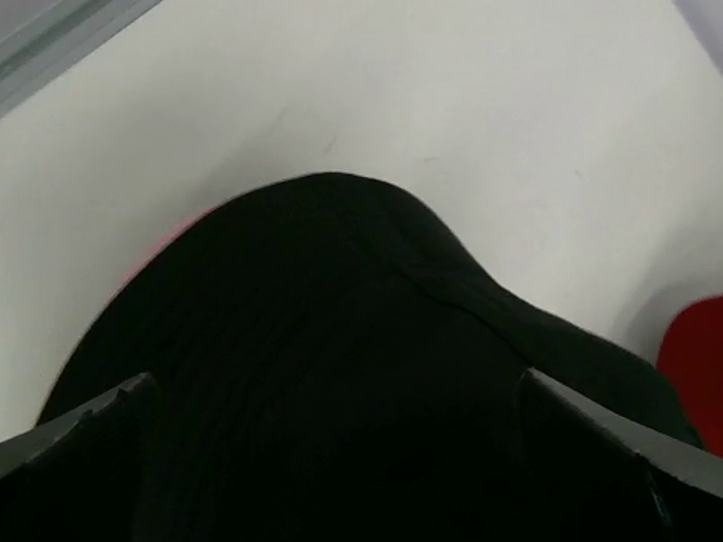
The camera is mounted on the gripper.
- Depth to the surface at (x=597, y=317), please. No need to be exact. Reply in plain English.
- 54 centimeters or so.
- Is the surface at (x=165, y=127) nearer to the point the photo was taken from than the surface at (x=711, y=224)?
- Yes.
- Okay, the surface at (x=625, y=240) versus the surface at (x=198, y=73): which one's closer to the camera? Reply in plain English.
- It looks like the surface at (x=198, y=73) is nearer.
- Find the distance between the surface at (x=25, y=11) and the camera. No need to be exact. Reply in plain English.
- Its depth is about 40 centimeters.
- Give me the range from the camera to the surface at (x=507, y=247). No need to be exact. Reply in plain English.
- About 51 centimeters from the camera.
